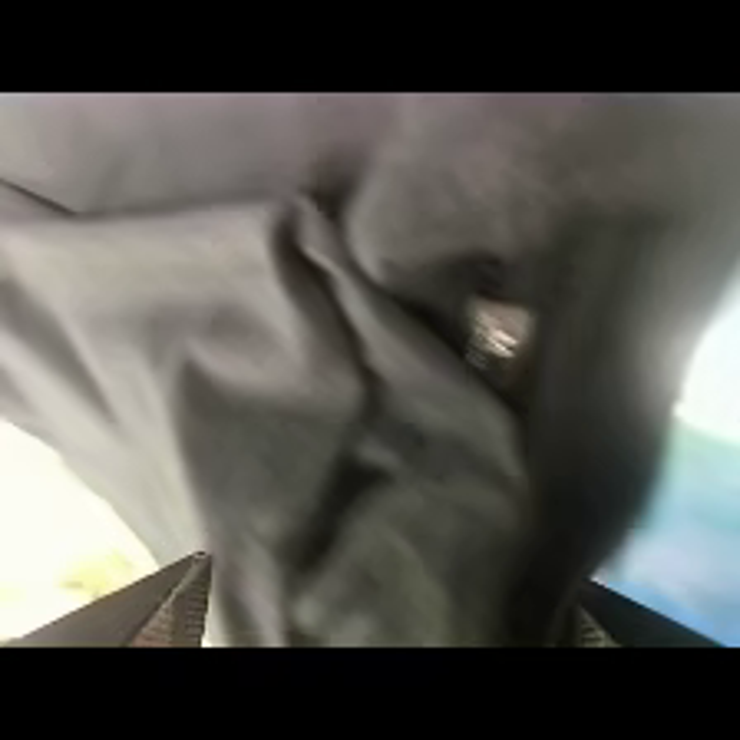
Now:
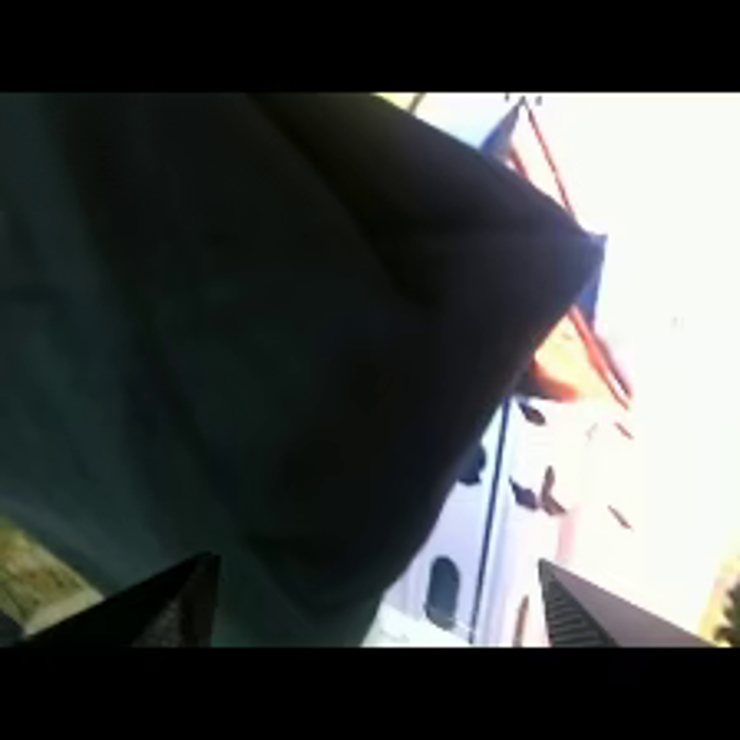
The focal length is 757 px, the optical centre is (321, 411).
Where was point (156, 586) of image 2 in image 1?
on the gripper
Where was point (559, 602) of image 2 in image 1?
on the gripper
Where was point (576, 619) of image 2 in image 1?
on the gripper
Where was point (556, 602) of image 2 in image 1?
on the gripper
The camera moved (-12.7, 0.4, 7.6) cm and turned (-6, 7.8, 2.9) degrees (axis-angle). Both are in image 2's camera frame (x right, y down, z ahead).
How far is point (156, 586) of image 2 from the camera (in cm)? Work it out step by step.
Match in image 1: it moves with the camera, so can't triangulate
Depth by eye ≈ 14.0 cm
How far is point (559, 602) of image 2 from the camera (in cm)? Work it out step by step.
Match in image 1: it moves with the camera, so can't triangulate
Depth by eye ≈ 14.9 cm
